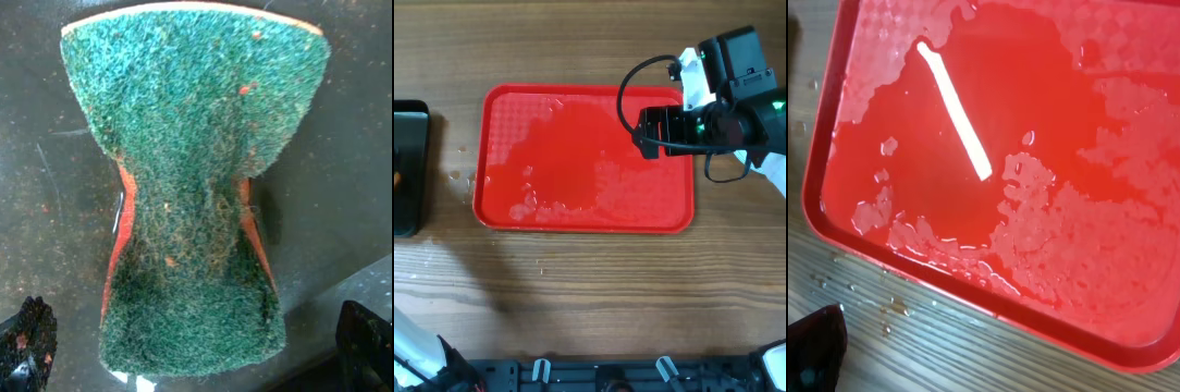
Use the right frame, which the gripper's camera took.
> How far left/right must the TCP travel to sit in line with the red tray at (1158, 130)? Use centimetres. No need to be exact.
11 centimetres to the right
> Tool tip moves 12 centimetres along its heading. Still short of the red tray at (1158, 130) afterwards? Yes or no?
yes
